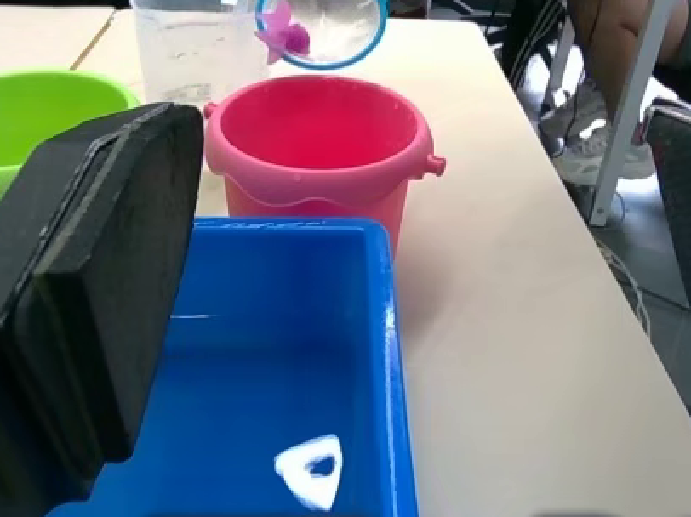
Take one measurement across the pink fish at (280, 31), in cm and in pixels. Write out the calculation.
Physical size: about 3.0 cm
Edge pixels: (272, 12), (291, 55)
Apparent size = sqrt((291 - 272)^2 + (55 - 12)^2) = 47 px
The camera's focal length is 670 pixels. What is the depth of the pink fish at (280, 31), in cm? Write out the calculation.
Depth = focal length * physical size / apparent size = 670 * 3.0 / 47 = 42.8 cm
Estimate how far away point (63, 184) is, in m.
0.066
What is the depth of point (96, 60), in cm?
58.8
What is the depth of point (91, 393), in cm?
6.4
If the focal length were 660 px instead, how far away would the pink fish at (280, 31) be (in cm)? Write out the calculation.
Depth = focal length * physical size / apparent size = 660 * 3.0 / 47 = 42.1 cm
